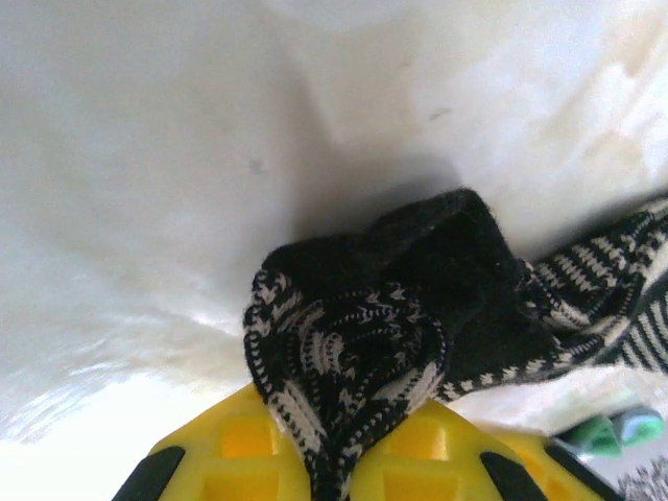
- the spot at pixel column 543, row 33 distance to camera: 6 cm
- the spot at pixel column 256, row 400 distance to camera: 8 cm
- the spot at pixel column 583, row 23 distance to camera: 6 cm
